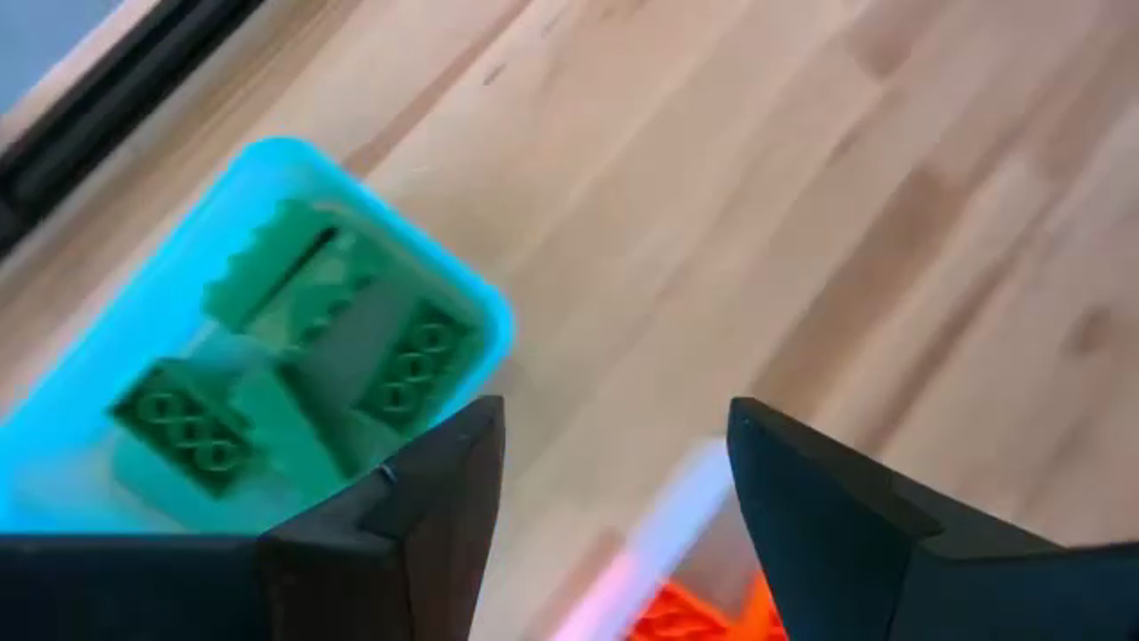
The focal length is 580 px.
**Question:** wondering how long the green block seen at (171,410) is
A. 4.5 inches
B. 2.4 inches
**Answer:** B.

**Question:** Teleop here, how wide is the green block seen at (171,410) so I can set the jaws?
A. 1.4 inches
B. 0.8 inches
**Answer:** A.

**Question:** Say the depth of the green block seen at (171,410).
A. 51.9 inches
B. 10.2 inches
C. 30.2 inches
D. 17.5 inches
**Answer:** B.

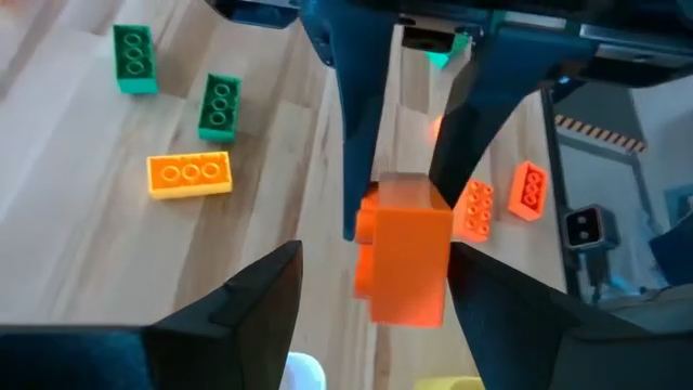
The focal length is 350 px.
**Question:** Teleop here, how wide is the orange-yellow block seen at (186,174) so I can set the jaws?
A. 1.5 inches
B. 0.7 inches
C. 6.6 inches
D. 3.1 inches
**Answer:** A.

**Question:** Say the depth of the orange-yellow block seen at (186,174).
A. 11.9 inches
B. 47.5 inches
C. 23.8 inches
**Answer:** A.

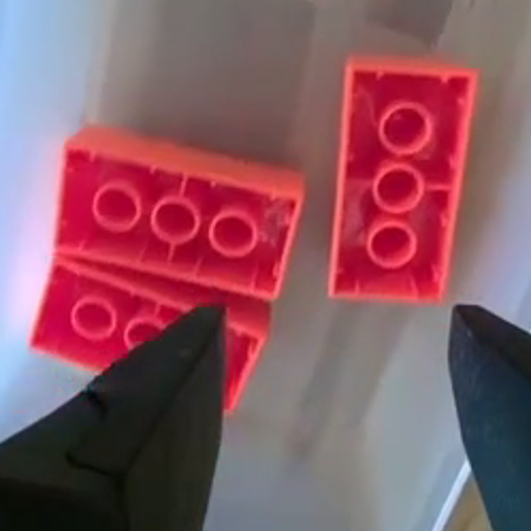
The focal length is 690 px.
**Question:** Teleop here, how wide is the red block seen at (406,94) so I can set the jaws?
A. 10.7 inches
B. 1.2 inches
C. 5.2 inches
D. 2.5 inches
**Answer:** B.

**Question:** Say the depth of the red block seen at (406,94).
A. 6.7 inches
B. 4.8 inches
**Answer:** A.

